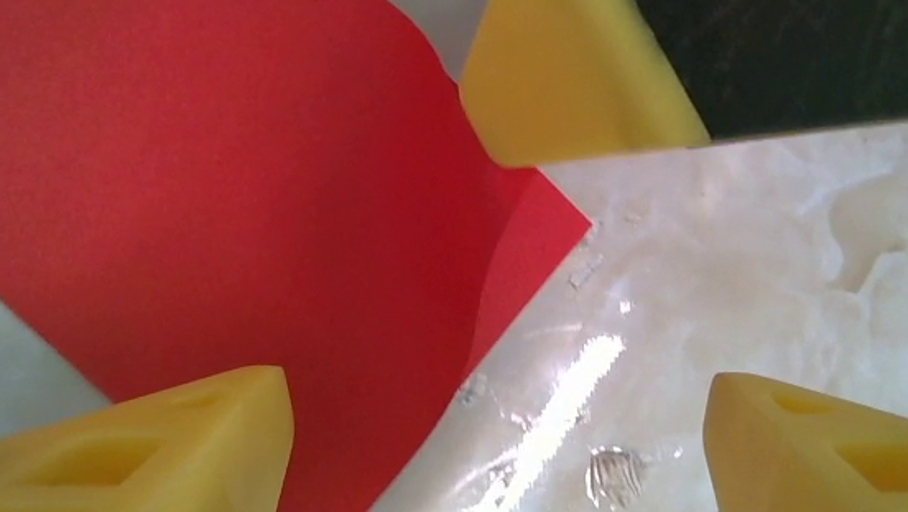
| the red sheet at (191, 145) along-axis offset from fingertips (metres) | 0.050 |
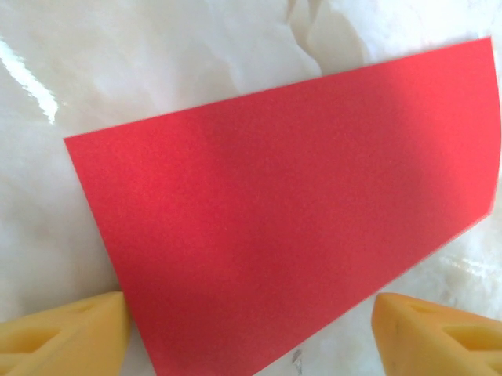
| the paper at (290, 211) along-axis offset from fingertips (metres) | 0.032 |
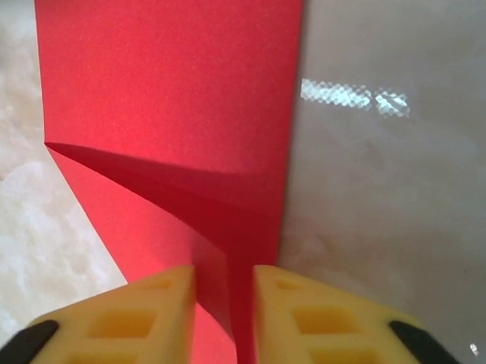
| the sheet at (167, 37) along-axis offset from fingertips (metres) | 0.033 |
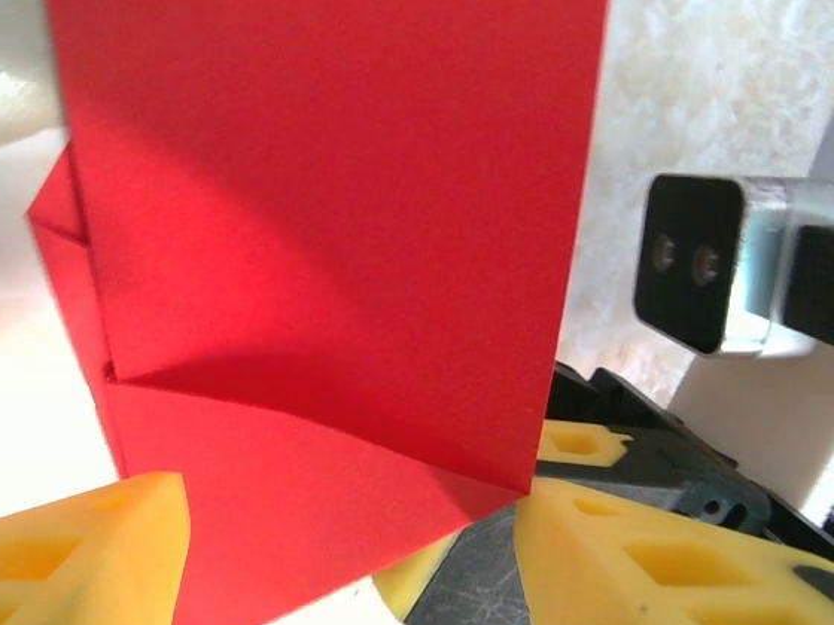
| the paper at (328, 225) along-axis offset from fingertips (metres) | 0.024 |
